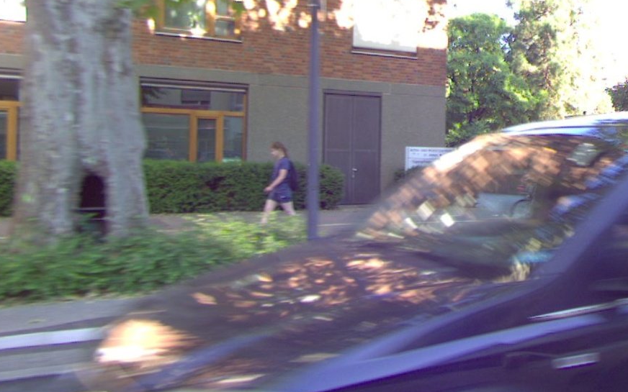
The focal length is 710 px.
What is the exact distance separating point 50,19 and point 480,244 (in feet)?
17.3

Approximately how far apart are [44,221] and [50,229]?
0.09 meters

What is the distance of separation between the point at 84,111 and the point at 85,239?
3.57 feet

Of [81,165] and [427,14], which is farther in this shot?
[427,14]

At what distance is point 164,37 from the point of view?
59.8 feet

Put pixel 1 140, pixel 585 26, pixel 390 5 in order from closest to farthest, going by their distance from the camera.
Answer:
pixel 1 140, pixel 390 5, pixel 585 26

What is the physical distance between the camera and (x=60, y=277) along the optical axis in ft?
21.3

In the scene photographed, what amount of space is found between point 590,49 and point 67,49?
45.0 meters

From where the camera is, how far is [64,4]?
687cm

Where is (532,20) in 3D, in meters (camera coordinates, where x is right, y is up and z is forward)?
(14.40, 11.17, 44.69)

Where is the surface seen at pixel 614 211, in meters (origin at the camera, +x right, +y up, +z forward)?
(1.75, -0.09, 3.91)

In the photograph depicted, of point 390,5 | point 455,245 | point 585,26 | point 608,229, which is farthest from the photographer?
point 585,26

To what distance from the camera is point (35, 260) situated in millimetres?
6557

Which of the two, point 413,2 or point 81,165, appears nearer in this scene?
point 81,165

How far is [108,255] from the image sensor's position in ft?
22.2

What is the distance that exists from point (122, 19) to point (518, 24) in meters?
40.5

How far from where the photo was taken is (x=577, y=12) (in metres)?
44.3

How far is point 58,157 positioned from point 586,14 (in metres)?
43.3

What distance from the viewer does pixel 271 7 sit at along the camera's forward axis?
18979 mm

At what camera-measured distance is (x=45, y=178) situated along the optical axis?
22.2 feet

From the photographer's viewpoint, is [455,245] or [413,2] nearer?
[455,245]

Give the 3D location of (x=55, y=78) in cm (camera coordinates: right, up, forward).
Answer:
(-219, 101, 682)

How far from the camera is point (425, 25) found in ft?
67.1
